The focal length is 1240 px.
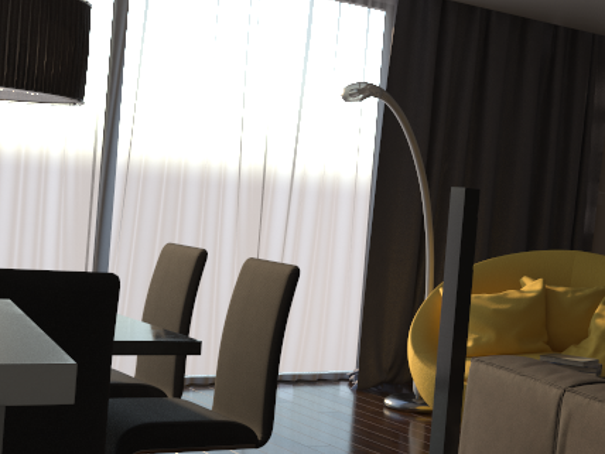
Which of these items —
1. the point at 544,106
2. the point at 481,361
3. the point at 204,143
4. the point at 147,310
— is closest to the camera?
the point at 481,361

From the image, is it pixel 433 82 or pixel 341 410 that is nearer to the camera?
pixel 341 410

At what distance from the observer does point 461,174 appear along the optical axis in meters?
8.17

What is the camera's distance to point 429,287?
23.9ft

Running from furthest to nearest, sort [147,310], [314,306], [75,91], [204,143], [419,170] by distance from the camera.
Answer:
[314,306]
[204,143]
[419,170]
[147,310]
[75,91]

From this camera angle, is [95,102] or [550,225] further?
[550,225]

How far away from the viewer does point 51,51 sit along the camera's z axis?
375 centimetres

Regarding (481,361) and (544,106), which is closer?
(481,361)

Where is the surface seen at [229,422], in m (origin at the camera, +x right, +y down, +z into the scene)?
(-0.22, 0.59, 3.86)

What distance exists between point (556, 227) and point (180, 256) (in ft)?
15.3

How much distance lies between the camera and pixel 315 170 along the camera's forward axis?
26.1 feet

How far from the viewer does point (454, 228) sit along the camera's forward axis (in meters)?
4.78

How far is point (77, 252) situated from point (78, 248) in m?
0.02

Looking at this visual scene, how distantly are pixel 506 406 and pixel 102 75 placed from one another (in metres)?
3.79

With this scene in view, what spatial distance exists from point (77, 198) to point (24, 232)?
33 cm

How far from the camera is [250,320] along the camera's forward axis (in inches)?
161

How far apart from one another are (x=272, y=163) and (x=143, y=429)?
4191mm

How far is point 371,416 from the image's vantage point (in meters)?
6.90

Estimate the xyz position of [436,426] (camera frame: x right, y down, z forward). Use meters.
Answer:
(0.52, 0.78, 4.81)

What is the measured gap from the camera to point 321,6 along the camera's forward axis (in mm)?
7963

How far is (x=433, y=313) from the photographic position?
672 cm

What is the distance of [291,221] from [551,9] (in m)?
2.12

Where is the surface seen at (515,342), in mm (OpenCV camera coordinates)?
(1099, 603, 6374)
